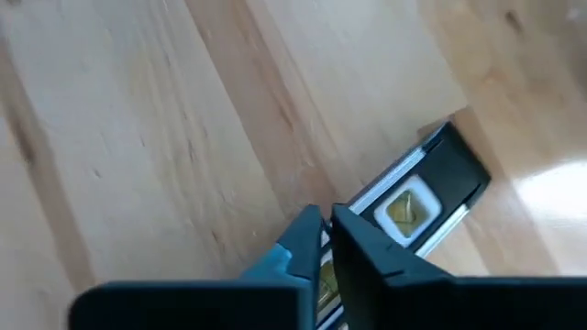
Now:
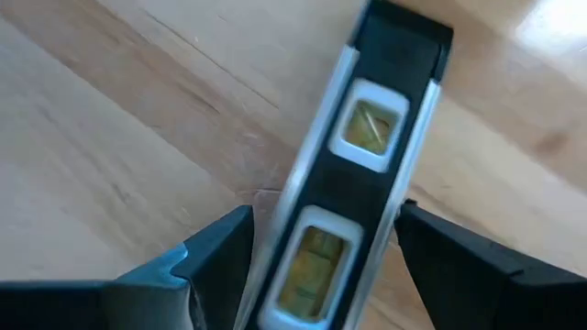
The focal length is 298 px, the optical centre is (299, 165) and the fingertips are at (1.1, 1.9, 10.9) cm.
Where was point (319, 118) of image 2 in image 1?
[376, 187]
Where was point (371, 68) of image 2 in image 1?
[428, 172]
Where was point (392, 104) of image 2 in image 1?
[429, 204]
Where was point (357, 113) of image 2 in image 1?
[401, 197]
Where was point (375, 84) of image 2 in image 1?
[425, 185]
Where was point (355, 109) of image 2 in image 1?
[401, 194]
